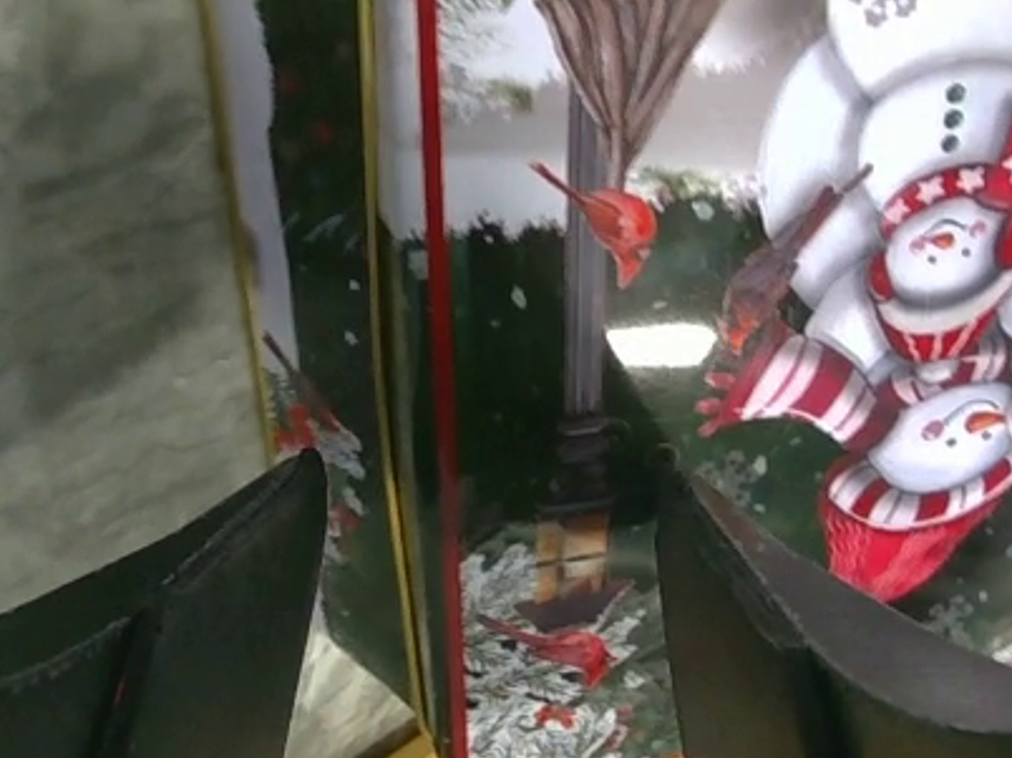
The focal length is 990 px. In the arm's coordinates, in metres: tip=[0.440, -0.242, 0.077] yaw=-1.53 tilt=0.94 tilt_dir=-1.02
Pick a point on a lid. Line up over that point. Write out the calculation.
Lid: pixel (910, 260)
Spot straight below the gripper: (488, 483)
Offset right in the picture ≈ 0.047 m
Offset up in the picture ≈ 0.033 m
Picture right, in the arm's axes = (cos(yaw), sin(yaw)) = (cos(-1.53), sin(-1.53)) = (0.041, -0.999)
Picture up, in the arm's axes = (-sin(yaw), cos(yaw)) = (0.999, 0.041)
Move = offset right × picture right + offset up × picture up = 0.047 × (0.041, -0.999) + 0.033 × (0.999, 0.041) = (0.035, -0.046) m
New position = tip + move = (0.440, -0.242) + (0.035, -0.046) = (0.475, -0.288) m
Length of the move = √(0.035² + (-0.046)²) = 0.058 m
Already lined up (within 0.02 m)? 0.058 ≥ 0.02, so no
